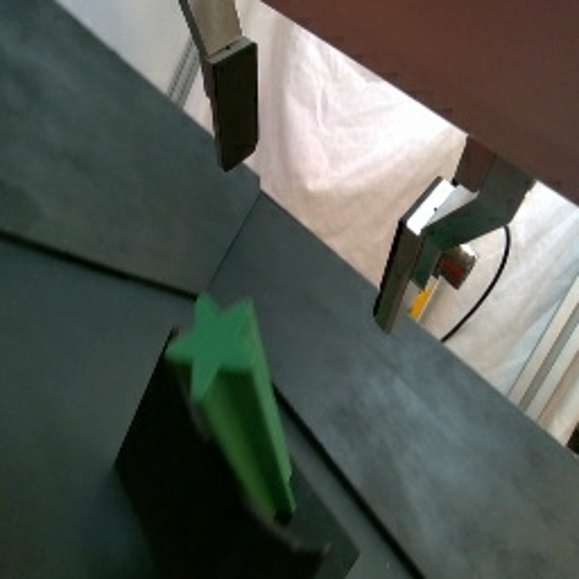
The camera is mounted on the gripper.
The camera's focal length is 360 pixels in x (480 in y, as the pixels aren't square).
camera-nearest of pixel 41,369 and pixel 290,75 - Pixel 41,369
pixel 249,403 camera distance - 14.2 centimetres
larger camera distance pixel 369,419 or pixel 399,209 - Pixel 399,209
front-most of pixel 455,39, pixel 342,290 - Pixel 455,39
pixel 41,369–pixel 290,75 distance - 68.9 centimetres
